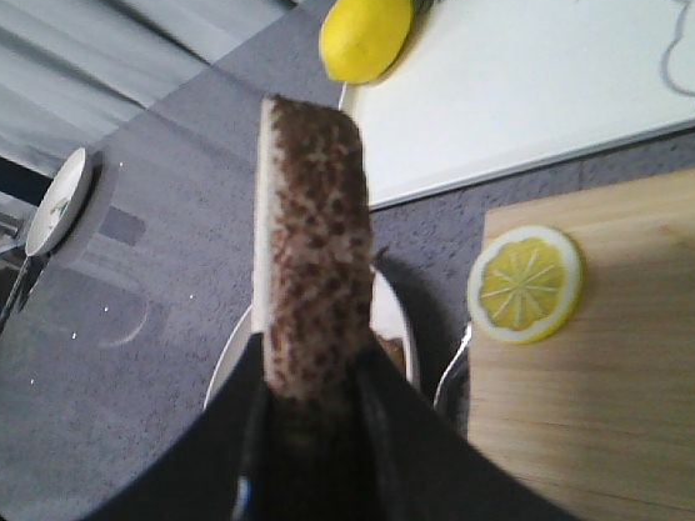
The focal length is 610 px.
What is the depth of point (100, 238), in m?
0.89
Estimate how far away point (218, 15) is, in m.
0.78
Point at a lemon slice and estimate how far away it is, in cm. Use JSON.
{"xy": [524, 286], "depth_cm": 28.3}
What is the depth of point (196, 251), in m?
0.62
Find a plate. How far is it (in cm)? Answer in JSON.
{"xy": [65, 195], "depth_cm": 110.1}
